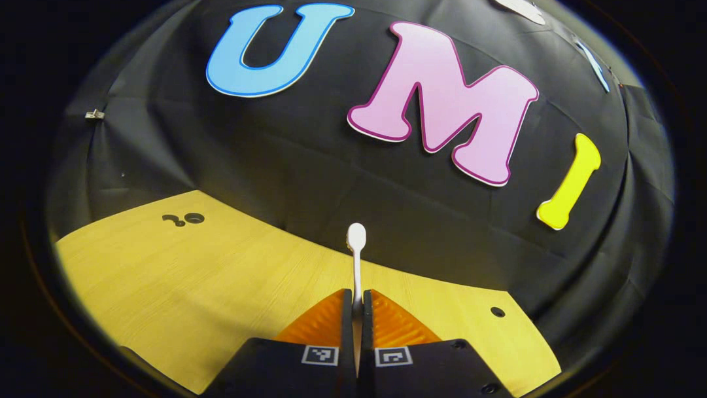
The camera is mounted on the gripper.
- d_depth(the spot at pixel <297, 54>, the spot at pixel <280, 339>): 22.8cm
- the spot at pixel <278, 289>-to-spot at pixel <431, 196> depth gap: 8.3cm
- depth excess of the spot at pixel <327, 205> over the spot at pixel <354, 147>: 6.8cm
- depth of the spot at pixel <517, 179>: 35.2cm
